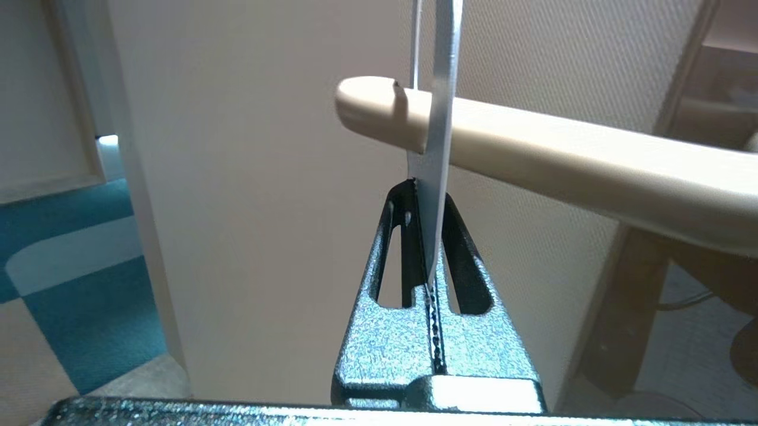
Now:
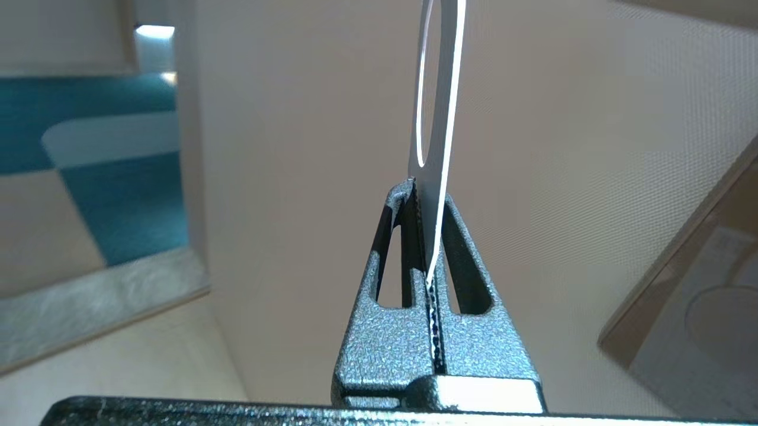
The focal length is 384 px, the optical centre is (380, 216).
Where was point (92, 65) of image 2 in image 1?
[55, 183]
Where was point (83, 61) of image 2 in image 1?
[46, 180]
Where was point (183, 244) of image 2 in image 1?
[162, 351]
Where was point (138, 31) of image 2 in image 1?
[101, 141]
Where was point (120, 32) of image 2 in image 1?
[82, 145]
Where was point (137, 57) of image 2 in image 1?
[101, 166]
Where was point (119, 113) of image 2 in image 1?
[86, 226]
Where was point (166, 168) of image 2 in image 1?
[137, 274]
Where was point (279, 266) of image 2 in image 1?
[246, 372]
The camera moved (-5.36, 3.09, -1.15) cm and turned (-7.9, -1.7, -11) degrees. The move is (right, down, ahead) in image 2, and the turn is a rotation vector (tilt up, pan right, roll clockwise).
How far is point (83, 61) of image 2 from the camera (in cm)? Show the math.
In image 1: (46, 180)
Lens distortion: small
Corrected for the turn = (46, 180) rotated by (7.9, 1.7, 11) degrees = (73, 64)
Parallax in x = 73 - 83 = -10 px
Pixels from centre = 73 - 380 = -307 px
Depth = (focal length × move right - pixels from centre × move ahead) / parallax = (384 × (-5.36) - (-307) × (-1.15)) / (-10) = (-2058.24 - 353.05) / (-10) = -2411.29 / (-10) = 241.1 cm
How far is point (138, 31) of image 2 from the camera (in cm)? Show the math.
In image 1: (101, 141)
Lens distortion: small
Corrected for the turn = (101, 141) rotated by (7.9, 1.7, 11) degrees = (130, 33)
Parallax in x = 130 - 138 = -8 px, too small to triangulate
Depth ≈ 246.3 cm
